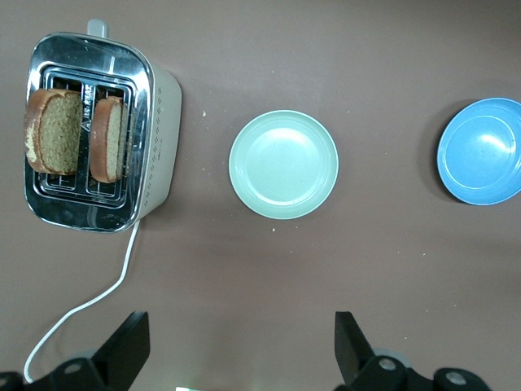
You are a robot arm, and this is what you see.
Which side border of the image, right or left, has less space between it and the toaster at (98, 67)?
[a] left
[b] right
=> a
Sorting the image centre and the slice at (53, 112) by x descending, which comes first, the centre or the object?
[a] the centre
[b] the object
=> a
Gripper's leading side when heading for the toaster at (98, 67), camera view: left or right?
[a] left
[b] right
=> a
